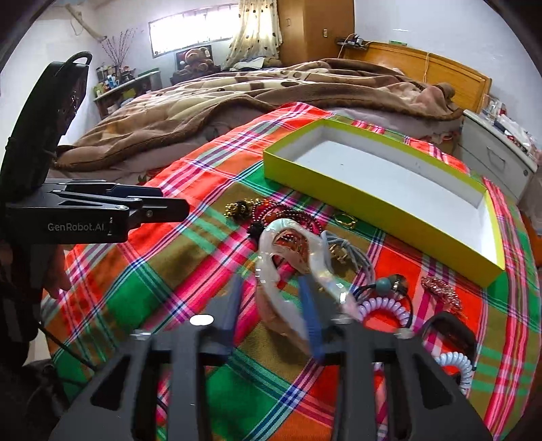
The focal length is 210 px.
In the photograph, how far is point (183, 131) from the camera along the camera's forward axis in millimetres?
463

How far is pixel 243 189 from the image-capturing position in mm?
213

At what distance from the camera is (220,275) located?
0.155 meters

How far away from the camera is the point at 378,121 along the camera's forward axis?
1.642ft

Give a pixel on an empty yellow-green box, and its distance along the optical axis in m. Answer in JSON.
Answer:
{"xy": [373, 200], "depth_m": 0.160}

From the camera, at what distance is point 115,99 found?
149.8 centimetres

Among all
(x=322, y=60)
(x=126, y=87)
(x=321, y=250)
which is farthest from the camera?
(x=126, y=87)

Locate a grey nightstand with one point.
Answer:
(491,159)

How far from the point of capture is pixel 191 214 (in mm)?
199

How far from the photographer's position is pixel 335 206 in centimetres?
19.3

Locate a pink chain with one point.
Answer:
(440,295)

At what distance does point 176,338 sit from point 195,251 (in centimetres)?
11.2

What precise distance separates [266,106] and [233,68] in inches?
81.31

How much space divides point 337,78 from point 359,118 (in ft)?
1.866

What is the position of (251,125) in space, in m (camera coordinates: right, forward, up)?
(-0.033, 0.339, 0.181)

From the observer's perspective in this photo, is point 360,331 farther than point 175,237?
No

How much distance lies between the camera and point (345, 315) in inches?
3.05

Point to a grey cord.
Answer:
[352, 251]

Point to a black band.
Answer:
(454, 332)

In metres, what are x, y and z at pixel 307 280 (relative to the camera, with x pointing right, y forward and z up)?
(0.019, 0.102, -0.026)

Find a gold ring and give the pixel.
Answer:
[345, 220]

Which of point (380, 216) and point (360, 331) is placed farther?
point (380, 216)

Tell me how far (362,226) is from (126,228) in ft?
0.602
